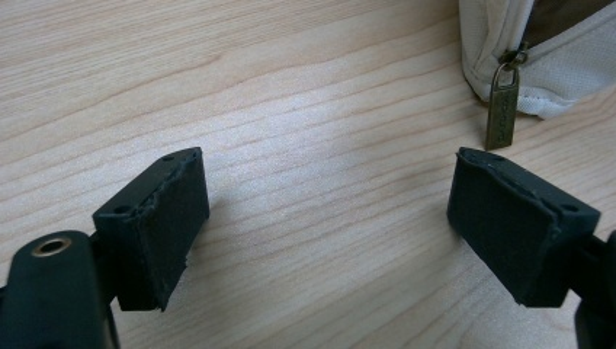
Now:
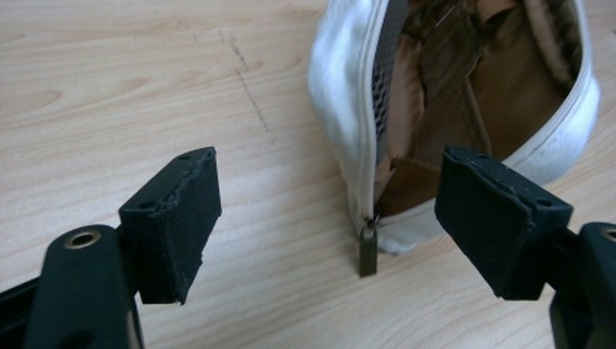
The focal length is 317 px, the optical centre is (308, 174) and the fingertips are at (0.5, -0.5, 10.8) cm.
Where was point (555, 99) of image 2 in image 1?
out of view
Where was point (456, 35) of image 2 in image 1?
out of view
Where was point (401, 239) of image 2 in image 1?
[556, 88]
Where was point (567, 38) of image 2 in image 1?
out of view
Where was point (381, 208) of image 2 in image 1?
[532, 32]
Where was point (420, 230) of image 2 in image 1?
[595, 64]
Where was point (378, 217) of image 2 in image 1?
[526, 47]
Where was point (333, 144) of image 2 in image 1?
out of view
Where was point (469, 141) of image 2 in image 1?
out of view
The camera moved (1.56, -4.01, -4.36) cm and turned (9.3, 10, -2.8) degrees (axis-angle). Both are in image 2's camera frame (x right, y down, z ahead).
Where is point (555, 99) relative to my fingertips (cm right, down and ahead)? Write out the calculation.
Same point in image 1: out of view, so can't triangulate
Estimated depth ≈ 12.1 cm
Right of the camera ≈ 9.6 cm
Down from the camera ≈ -2.9 cm
Offset = (right, down, depth) - fingertips = (9.6, -2.9, 12.1) - (0.5, -0.5, 10.8) = (9.1, -2.4, 1.3) cm
Between the fingers? no
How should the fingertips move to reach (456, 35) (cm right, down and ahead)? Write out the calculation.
Same point in image 1: out of view, so can't triangulate
Estimated depth ≈ 21.5 cm
Right of the camera ≈ 10.2 cm
Down from the camera ≈ -9.5 cm
Offset = (right, down, depth) - fingertips = (10.2, -9.5, 21.5) - (0.5, -0.5, 10.8) = (9.7, -9.0, 10.7) cm
Between the fingers? no
